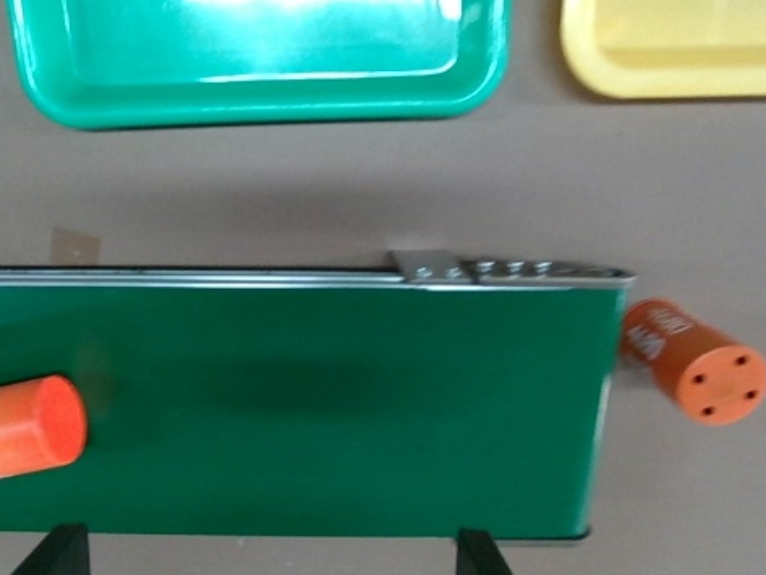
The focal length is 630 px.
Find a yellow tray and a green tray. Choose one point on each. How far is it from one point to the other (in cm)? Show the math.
Yellow tray: at (677, 10), depth ≈ 32.8 cm
Green tray: at (177, 23), depth ≈ 33.5 cm
Offset in the image plane ≈ 26.6 cm
Depth offset = 33.5 - 32.8 = 0.7 cm
Distance = √(offset in the image plane² + depth offset²) = √(26.6² + 0.7²) = 26.6 cm
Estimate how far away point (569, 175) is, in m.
0.36
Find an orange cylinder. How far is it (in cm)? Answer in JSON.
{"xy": [18, 428], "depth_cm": 30.3}
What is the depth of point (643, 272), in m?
0.38
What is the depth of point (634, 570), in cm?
44.5
